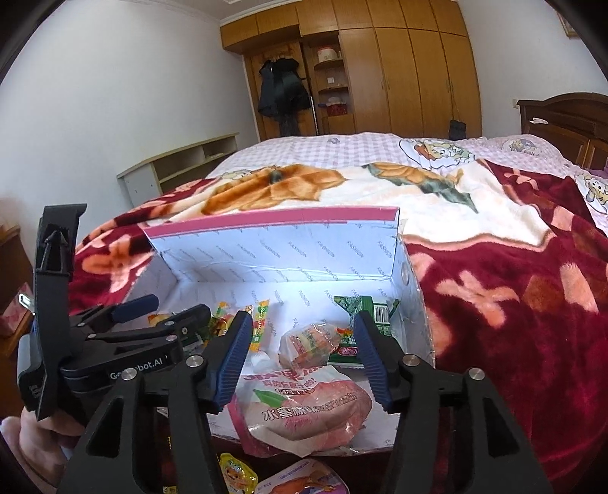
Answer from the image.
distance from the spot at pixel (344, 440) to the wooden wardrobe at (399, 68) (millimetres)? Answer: 2962
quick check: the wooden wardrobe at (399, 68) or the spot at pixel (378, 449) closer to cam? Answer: spot at pixel (378, 449)
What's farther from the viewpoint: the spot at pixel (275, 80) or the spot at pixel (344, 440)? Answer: spot at pixel (275, 80)
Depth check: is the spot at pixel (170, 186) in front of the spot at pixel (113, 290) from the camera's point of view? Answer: No
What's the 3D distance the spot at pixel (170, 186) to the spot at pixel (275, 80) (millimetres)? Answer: 2235
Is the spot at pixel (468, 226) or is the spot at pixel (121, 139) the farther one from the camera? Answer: spot at pixel (121, 139)
